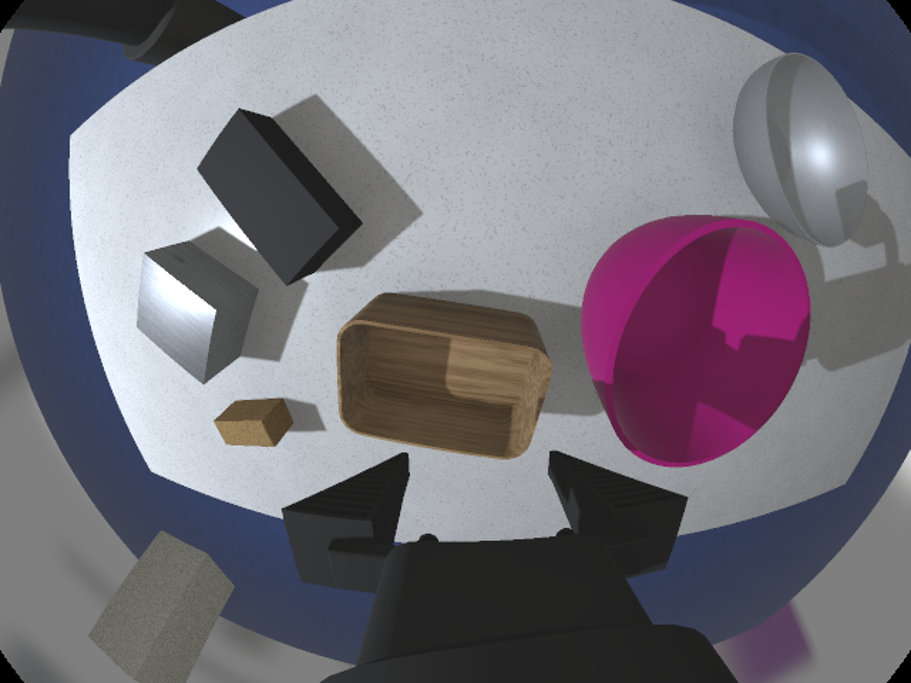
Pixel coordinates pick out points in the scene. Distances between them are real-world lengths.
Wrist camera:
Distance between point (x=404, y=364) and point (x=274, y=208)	14 centimetres
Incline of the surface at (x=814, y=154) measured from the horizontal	51°
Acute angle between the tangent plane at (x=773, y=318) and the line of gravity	3°
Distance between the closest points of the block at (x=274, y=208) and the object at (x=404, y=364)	4 centimetres
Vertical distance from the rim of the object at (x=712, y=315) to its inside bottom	9 centimetres
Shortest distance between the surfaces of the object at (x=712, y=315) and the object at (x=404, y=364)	2 centimetres
